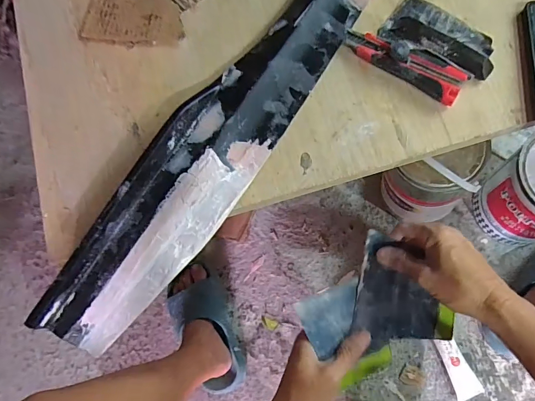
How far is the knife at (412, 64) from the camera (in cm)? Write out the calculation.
Edge pixels: (347, 30), (459, 93)
Physical span parallel to the image plane ~ 14.2 cm
Apparent span = sqrt((459 - 347)**2 + (93 - 30)**2) = 129 px
Focal length ~ 370 px
Distance = focal length * physical span / apparent span = 370 * 14.2 / 129 = 40.7 cm
